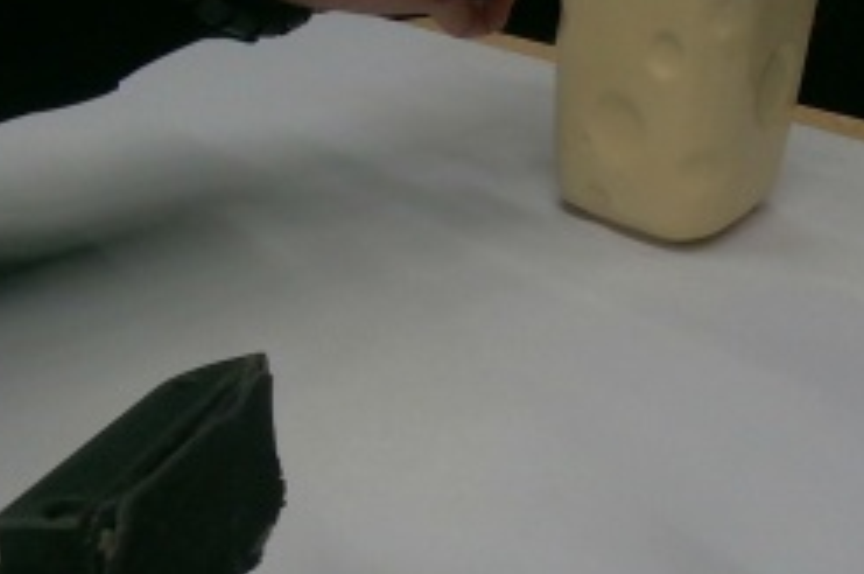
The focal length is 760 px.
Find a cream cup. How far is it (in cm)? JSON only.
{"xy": [687, 75], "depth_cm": 27.8}
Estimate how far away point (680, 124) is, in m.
0.290
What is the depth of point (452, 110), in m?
0.469
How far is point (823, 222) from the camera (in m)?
0.348
